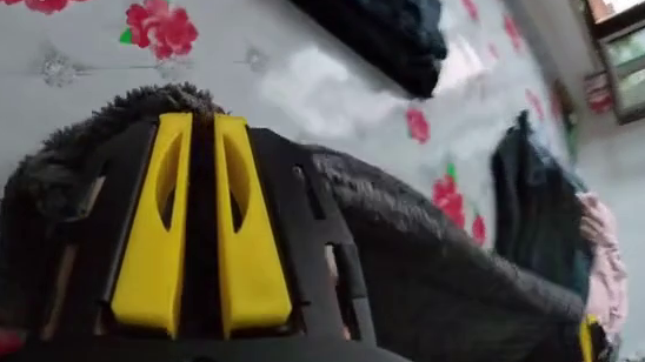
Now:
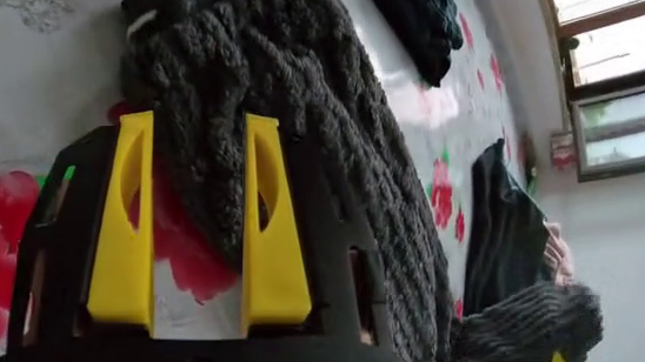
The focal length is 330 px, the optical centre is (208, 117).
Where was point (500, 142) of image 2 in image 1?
[524, 113]
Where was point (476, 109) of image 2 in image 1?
[488, 92]
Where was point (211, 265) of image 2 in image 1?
out of view
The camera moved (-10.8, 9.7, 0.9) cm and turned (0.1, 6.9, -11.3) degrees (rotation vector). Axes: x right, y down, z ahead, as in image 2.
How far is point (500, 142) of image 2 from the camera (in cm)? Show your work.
Match in image 1: (524, 113)
Lens distortion: too large to triangulate
Depth by eye ≈ 82.4 cm
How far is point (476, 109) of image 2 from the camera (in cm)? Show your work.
Match in image 1: (488, 92)
Lens distortion: too large to triangulate
Depth by eye ≈ 75.5 cm
